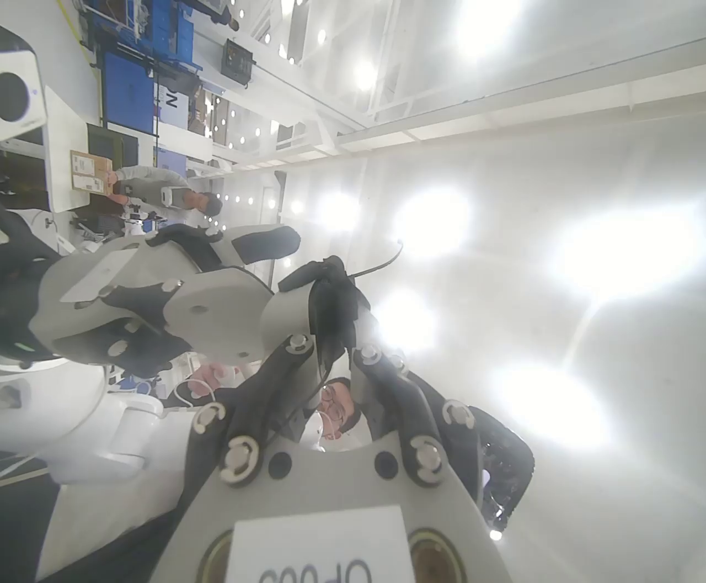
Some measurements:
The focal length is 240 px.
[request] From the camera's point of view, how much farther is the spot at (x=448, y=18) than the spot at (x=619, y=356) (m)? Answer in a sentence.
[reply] Measured from the camera, the spot at (x=448, y=18) sits behind the spot at (x=619, y=356) by 0.72 meters.
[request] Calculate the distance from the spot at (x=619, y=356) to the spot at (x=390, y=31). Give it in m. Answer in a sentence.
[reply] The segment joining the spot at (x=619, y=356) and the spot at (x=390, y=31) has a length of 5.93 meters.
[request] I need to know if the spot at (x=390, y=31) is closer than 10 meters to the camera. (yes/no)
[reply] Yes.
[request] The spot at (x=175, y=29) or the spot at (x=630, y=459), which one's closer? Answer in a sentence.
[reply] Of the spot at (x=175, y=29) and the spot at (x=630, y=459), the one nearer the lens is the spot at (x=630, y=459).
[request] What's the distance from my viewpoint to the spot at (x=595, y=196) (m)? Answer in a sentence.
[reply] The spot at (x=595, y=196) sits 2.86 meters from the camera.
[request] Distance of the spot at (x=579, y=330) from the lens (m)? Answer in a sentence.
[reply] The spot at (x=579, y=330) appears at a camera distance of 3.03 meters.
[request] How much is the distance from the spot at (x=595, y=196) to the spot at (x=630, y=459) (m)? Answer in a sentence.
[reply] The distance separating the spot at (x=595, y=196) and the spot at (x=630, y=459) is roughly 3.02 meters.
